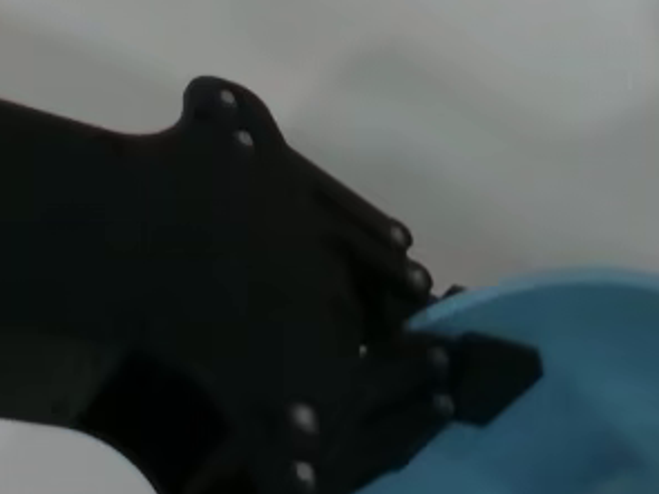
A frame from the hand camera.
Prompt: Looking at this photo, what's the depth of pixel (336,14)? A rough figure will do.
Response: Approximately 0.46m

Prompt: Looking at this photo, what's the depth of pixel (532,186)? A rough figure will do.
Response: Approximately 0.41m

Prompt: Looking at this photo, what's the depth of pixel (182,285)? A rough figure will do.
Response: Approximately 0.24m

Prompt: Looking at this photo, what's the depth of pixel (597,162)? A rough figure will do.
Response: Approximately 0.40m

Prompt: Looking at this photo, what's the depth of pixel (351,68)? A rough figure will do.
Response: Approximately 0.45m

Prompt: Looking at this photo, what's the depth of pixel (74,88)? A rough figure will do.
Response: Approximately 0.50m

